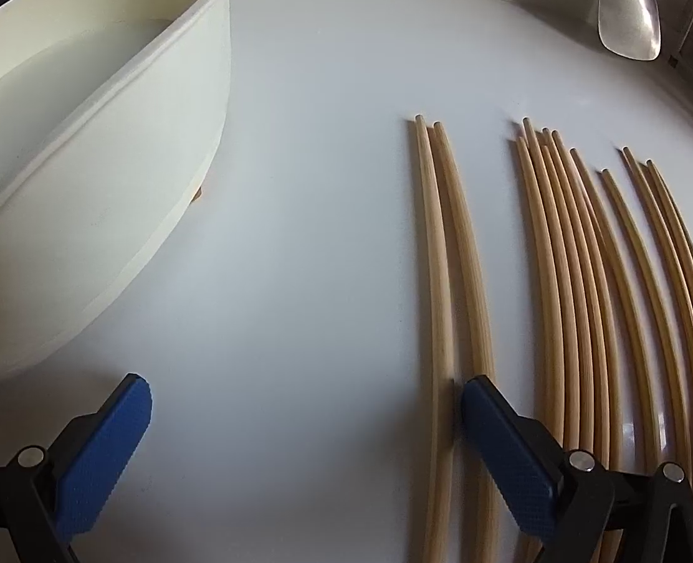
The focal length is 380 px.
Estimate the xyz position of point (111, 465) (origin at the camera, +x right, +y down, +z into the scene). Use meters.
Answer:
(-0.058, 0.048, 0.075)

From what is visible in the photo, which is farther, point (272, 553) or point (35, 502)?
point (272, 553)

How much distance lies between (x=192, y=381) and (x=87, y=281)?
0.05 m

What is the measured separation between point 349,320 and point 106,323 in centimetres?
9.1

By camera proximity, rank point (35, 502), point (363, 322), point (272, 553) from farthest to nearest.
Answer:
1. point (363, 322)
2. point (272, 553)
3. point (35, 502)

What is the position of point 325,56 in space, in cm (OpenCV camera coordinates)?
(-1.0, -13.5, 20.2)

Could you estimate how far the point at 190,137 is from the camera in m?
0.11

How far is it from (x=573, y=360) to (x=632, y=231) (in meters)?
0.09

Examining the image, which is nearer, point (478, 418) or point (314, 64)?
point (478, 418)

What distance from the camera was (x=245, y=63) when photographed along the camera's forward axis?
19.8 cm

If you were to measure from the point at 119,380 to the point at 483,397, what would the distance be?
119 mm

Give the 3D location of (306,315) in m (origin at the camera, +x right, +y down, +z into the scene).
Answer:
(-0.014, 0.012, 0.130)

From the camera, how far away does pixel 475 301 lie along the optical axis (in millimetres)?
133

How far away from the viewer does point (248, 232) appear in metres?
0.14

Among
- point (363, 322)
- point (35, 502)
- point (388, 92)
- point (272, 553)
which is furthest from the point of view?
point (388, 92)

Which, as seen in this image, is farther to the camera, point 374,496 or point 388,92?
point 388,92

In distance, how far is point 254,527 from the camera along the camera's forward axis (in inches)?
3.83

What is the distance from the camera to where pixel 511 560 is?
3.66 inches

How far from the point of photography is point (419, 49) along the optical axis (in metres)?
0.21

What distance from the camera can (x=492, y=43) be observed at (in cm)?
22.4

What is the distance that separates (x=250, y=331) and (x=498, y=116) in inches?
6.58

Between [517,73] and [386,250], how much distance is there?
0.565ft

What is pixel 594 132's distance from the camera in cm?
18.6
